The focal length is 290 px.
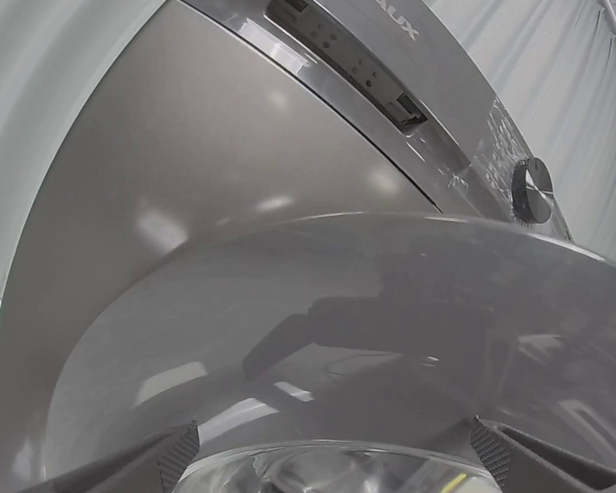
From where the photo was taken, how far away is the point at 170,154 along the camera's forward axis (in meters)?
0.15

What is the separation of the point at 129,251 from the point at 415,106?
201mm

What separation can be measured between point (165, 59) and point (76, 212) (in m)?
0.10

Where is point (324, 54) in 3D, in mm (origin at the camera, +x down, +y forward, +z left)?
(-120, 165, -9)

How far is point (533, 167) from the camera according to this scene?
0.719ft

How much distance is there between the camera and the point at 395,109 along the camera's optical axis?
18.2 cm

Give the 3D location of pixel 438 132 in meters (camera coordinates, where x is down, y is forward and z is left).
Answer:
(-0.083, 0.189, -0.091)

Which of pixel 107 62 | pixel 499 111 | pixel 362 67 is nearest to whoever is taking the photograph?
pixel 107 62

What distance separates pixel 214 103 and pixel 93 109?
0.07 metres

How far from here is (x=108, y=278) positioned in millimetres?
156

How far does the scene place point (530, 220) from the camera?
0.736ft

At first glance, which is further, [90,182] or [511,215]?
[511,215]

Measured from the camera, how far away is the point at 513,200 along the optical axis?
219 mm

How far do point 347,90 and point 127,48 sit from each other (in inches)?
5.22

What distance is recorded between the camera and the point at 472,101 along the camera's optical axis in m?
0.20

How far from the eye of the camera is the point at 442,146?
193mm

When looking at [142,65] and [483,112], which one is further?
[483,112]

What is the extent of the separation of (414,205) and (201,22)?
179 mm

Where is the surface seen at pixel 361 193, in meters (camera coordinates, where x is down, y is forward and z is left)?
(-0.035, 0.189, -0.034)

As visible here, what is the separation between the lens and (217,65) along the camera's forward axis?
0.15 m

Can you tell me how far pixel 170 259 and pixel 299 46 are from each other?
0.485ft

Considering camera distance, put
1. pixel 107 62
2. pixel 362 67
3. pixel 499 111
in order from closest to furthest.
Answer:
pixel 107 62 < pixel 362 67 < pixel 499 111
